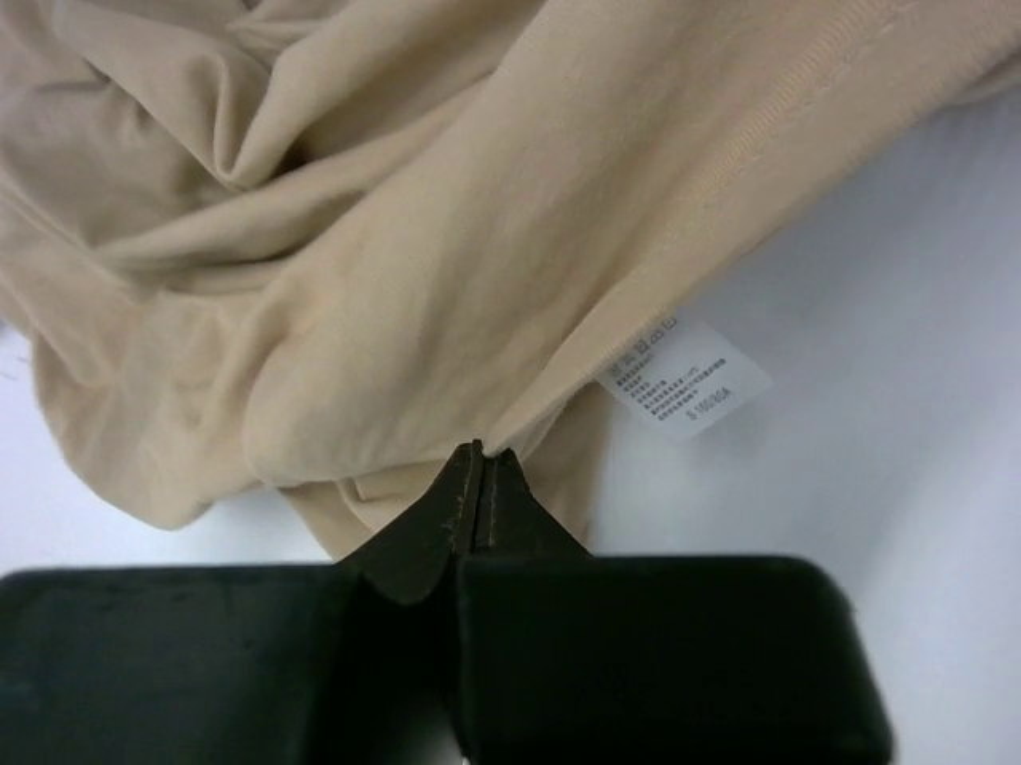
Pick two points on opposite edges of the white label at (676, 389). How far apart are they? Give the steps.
Physical size ≈ 3.3 cm
Opposite edges: (646, 420), (725, 341)
Size in the image = √((725 − 646)² + (420 − 341)²) = 112 px
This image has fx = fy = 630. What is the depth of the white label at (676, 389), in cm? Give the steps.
Distance = focal length × physical size ÷ size in the image = 630 × 3.3 ÷ 112 = 18.6 cm
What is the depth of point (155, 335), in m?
0.216
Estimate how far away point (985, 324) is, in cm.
15.3
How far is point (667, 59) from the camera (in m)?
0.123
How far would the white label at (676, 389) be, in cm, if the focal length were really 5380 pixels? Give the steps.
Distance = focal length × physical size ÷ size in the image = 5380 × 3.3 ÷ 112 = 158.5 cm
